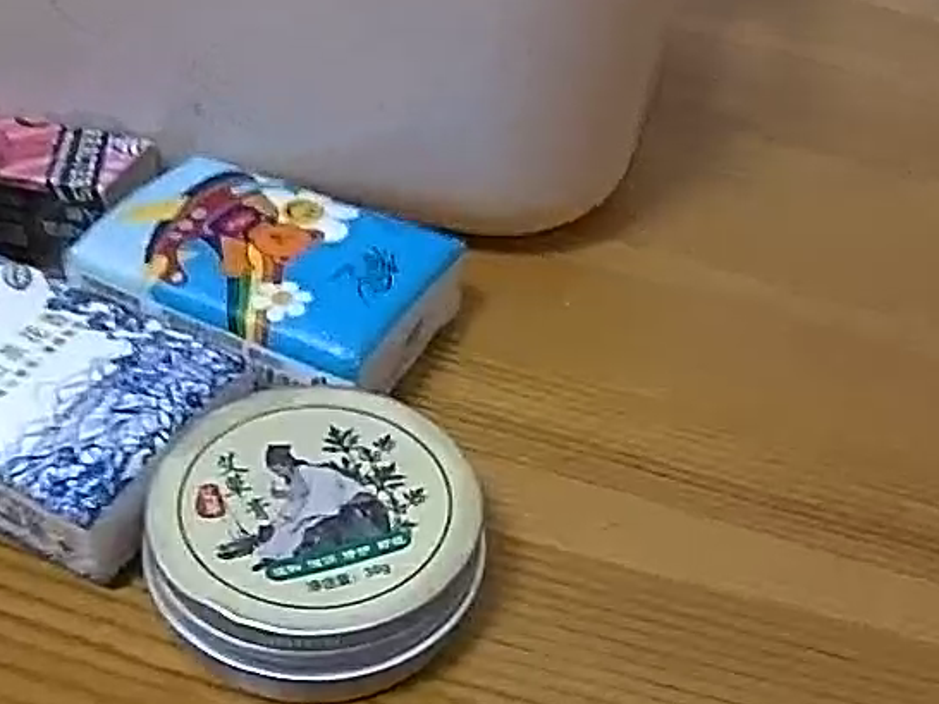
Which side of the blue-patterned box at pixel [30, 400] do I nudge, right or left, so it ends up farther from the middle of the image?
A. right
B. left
A
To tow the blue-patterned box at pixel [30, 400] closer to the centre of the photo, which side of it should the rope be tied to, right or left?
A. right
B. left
A
